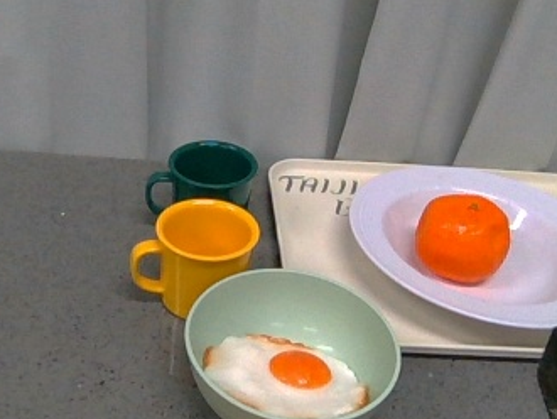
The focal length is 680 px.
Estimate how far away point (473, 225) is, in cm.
54.0
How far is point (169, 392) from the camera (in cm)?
45.7
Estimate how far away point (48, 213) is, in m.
0.64
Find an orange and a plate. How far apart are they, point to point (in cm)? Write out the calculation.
Orange: pixel (463, 237), depth ≈ 53.8 cm
Plate: pixel (556, 284), depth ≈ 57.7 cm
Difference across the image ≈ 10.5 cm
Depth difference = 57.7 − 53.8 = 3.9 cm
Total distance = √(difference across the image² + depth difference²) = √(10.5² + 3.9²) = 11.2 cm
